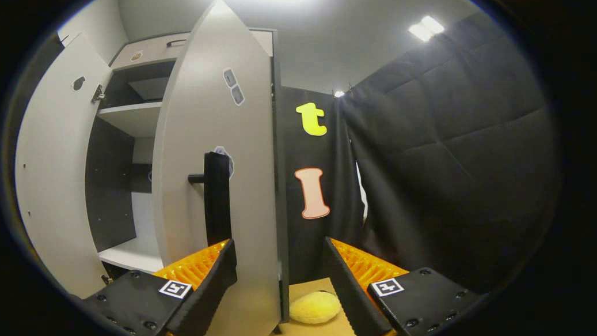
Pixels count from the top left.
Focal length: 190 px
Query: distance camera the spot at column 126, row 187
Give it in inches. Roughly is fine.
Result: 17in, roughly.
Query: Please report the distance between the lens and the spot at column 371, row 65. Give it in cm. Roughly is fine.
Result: Roughly 157cm.
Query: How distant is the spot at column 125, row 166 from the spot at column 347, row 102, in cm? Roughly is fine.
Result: The distance is about 133cm.
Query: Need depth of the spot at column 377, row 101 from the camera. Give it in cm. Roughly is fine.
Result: Roughly 95cm.
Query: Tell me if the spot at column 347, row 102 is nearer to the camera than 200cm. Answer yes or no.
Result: Yes.
